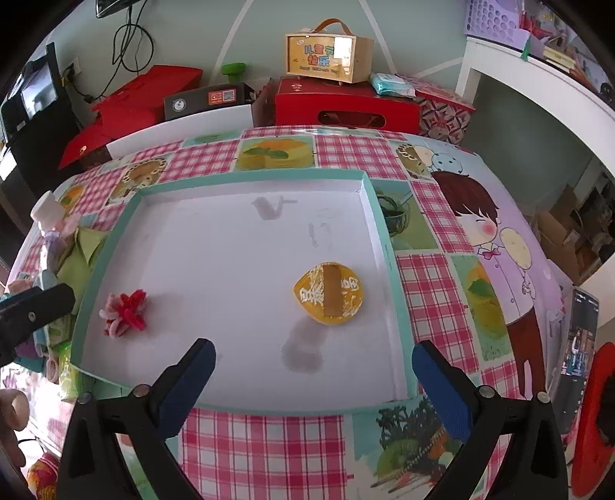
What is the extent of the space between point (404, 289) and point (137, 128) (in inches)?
24.18

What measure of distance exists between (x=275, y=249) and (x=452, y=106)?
60.3cm

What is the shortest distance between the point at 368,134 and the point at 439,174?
144 millimetres

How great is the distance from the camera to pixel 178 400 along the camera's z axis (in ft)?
0.21

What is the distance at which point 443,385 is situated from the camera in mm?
70

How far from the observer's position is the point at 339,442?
0.13 meters

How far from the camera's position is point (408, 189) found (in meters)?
0.27

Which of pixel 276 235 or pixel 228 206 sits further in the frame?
pixel 228 206

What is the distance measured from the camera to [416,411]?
0.456ft

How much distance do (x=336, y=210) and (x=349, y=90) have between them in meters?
0.39

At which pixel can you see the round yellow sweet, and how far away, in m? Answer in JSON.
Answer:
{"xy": [329, 293], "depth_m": 0.171}

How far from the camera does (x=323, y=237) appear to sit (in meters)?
0.22

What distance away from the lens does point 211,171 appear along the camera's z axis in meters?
0.29

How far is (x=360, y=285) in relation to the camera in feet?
0.59

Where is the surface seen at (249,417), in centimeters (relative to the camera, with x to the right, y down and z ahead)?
(-4.4, 10.3, 14.0)

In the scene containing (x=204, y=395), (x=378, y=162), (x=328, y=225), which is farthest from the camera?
(x=378, y=162)

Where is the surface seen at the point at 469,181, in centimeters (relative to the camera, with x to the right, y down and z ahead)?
(24.4, -13.9, 28.8)

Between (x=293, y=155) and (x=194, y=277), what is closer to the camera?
(x=194, y=277)
